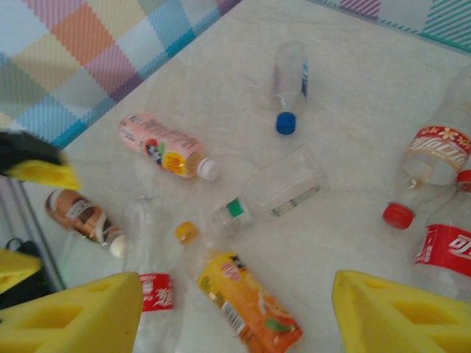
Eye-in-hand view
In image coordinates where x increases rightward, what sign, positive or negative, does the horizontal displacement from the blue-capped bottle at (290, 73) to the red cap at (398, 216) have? positive
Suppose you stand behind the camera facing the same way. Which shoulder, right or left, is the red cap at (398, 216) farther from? left
